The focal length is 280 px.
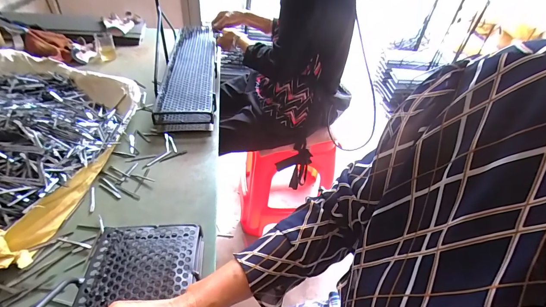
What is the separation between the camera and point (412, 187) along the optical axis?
26.0cm

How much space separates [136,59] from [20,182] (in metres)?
0.785

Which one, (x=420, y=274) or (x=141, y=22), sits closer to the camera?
(x=420, y=274)

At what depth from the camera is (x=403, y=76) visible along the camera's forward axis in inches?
83.53

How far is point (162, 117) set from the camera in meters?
0.735

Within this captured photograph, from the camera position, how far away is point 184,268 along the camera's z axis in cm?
40.1

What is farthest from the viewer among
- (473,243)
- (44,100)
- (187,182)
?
(44,100)

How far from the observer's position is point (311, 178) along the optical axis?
153.5 centimetres

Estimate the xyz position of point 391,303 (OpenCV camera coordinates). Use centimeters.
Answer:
(10.6, 13.5, 25.4)

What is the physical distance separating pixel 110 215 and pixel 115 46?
83.3cm

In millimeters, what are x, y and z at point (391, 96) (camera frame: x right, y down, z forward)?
(909, -434, 2172)

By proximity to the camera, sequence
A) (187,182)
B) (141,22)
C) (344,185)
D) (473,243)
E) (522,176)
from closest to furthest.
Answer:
(522,176)
(473,243)
(344,185)
(187,182)
(141,22)

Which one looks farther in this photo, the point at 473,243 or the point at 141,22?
the point at 141,22

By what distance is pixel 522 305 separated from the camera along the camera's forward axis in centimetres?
17.2

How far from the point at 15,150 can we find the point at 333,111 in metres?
0.817

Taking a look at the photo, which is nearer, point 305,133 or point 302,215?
point 302,215

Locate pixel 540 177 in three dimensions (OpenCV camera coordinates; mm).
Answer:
(167, 15, 178)

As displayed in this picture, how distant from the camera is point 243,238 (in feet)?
4.145

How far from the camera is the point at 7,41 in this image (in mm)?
1056

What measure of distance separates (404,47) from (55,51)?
2575 millimetres

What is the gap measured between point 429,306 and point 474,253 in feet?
0.188

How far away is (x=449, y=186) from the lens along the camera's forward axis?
0.748 feet

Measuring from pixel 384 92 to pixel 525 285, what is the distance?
2249 millimetres
